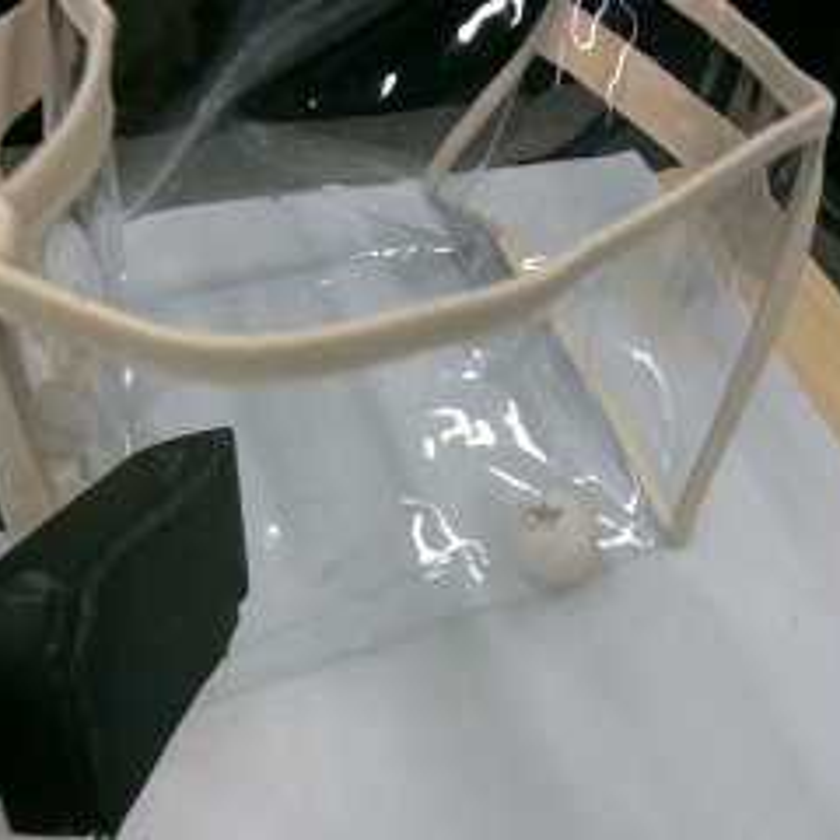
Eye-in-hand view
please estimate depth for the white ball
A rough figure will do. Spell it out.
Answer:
three hundred seventeen millimetres
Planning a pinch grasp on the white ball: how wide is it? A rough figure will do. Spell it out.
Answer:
thirty-nine millimetres
